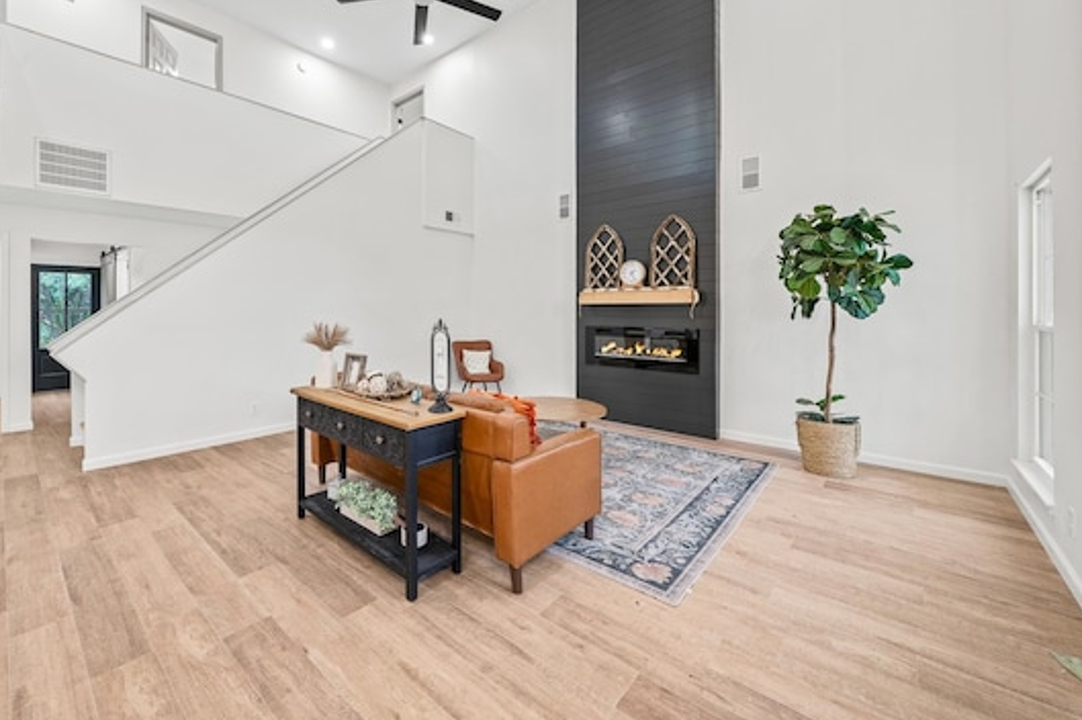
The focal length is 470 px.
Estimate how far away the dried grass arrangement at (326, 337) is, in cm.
300.6
